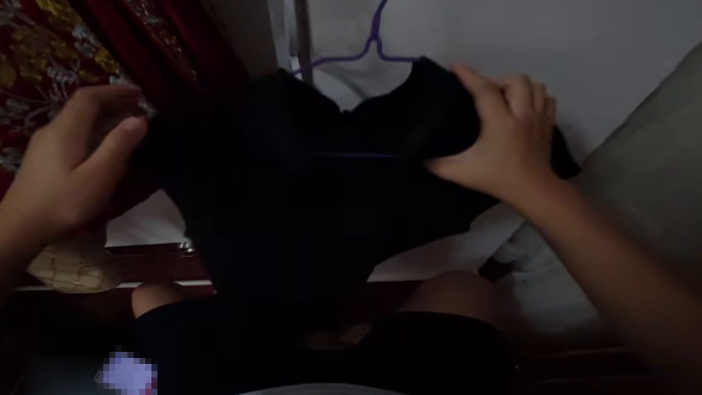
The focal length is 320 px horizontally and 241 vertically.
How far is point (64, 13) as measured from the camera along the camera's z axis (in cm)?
24.1

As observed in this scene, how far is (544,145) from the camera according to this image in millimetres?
350

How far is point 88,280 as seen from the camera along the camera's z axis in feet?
1.52

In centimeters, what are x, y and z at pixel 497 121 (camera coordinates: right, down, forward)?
(11.8, -8.4, 32.7)

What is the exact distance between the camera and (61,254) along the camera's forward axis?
0.41 meters

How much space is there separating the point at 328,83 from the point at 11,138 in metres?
0.37

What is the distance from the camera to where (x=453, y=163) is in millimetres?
348

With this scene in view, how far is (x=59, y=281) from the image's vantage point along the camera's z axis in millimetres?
452

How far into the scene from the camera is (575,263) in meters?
0.34

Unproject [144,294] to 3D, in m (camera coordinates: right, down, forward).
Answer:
(-0.405, 0.257, 0.545)

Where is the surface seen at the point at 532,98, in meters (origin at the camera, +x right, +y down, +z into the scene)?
(0.147, -0.111, 0.341)

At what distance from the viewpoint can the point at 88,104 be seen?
18.6 centimetres

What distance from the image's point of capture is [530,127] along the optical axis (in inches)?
13.32
